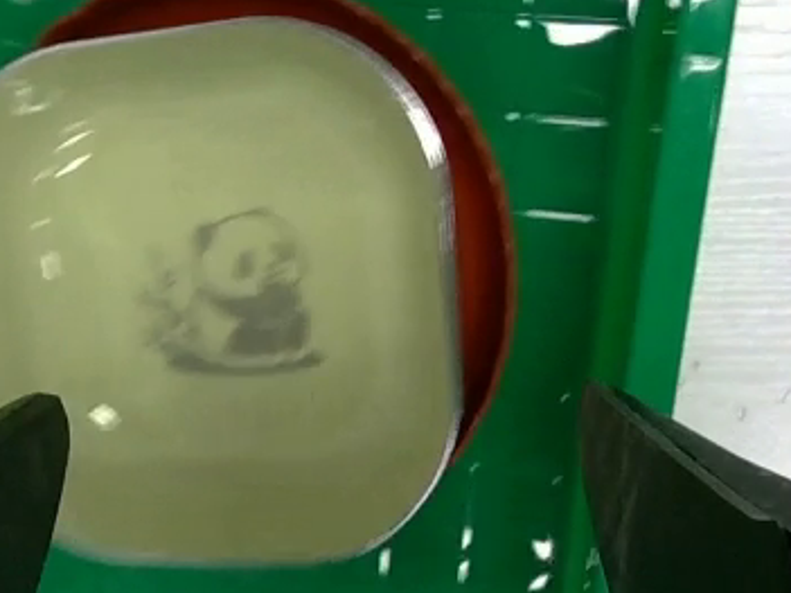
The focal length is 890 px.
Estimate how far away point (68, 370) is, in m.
0.25
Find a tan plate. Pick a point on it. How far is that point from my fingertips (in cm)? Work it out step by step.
Where the fingertips would meet: pixel (320, 408), depth ≈ 14.9 cm
Tan plate: pixel (194, 219), depth ≈ 25.3 cm
Ahead = object depth - fingertip depth = 25.3 - 14.9 = 10.4 cm
Right of the fingertips ≈ -3.9 cm
Down from the fingertips ≈ -4.0 cm
Total distance = √(ahead² + right² + down²) = √(10.4² + (-3.9)² + (-4.0)²) = 11.8 cm
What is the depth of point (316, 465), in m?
0.25
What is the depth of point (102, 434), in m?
0.26
